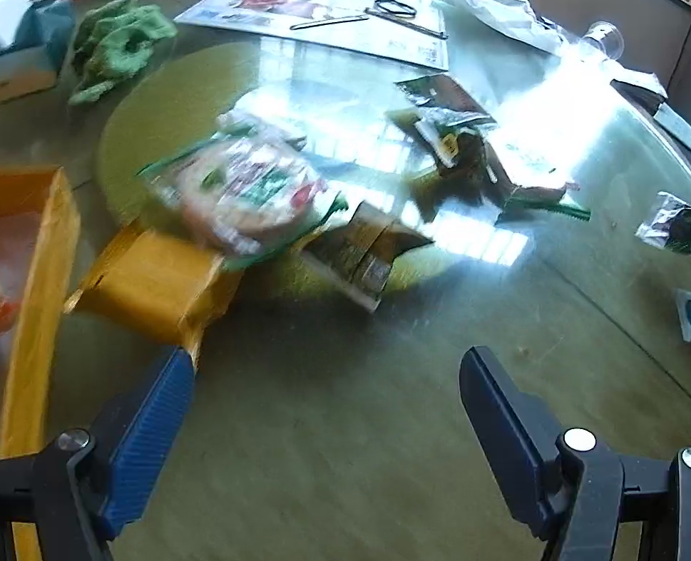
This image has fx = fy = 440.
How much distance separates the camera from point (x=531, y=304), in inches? 11.3 in
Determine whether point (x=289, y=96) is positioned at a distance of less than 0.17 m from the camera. No
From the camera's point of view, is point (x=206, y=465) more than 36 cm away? No
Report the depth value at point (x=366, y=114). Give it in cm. 35.0 cm
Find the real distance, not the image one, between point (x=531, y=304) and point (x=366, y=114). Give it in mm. 202 mm
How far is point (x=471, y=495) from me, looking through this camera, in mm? 211 mm
